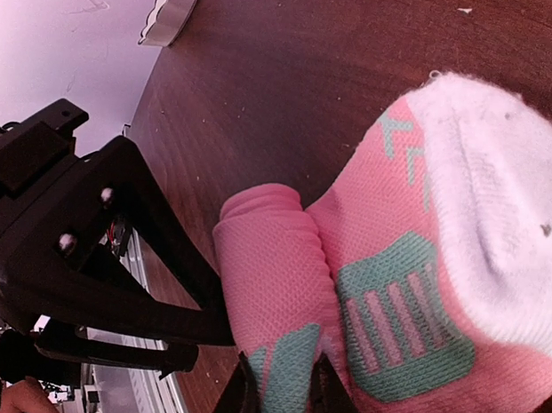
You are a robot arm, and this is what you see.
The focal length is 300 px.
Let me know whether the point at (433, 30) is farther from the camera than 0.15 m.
no
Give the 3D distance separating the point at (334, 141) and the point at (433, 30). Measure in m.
approx 0.058 m
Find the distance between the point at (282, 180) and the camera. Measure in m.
About 0.136 m from the camera.
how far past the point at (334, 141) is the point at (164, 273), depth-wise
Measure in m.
It's 0.119 m farther away.
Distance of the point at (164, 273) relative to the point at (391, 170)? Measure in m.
Around 0.205 m.
